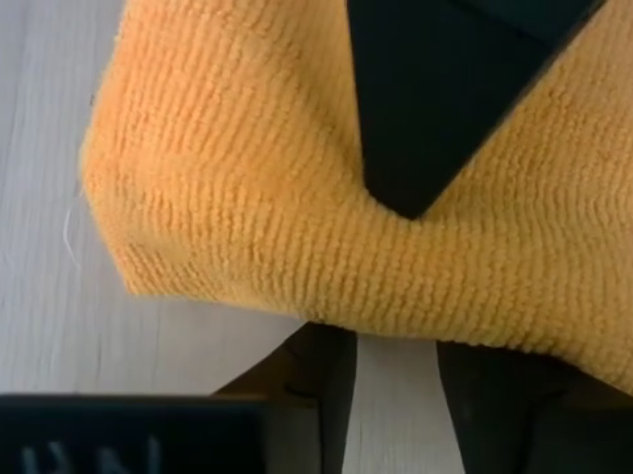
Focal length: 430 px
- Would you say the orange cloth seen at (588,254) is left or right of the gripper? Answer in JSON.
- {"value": "right"}
